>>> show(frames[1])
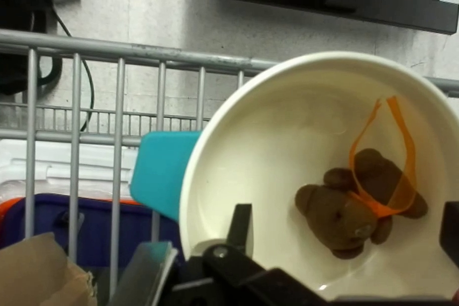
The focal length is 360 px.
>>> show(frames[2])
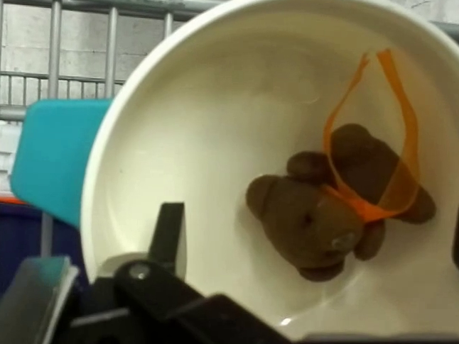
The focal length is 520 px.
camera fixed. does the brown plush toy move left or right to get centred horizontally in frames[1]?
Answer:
Left
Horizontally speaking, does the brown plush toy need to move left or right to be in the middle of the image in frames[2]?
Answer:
Left
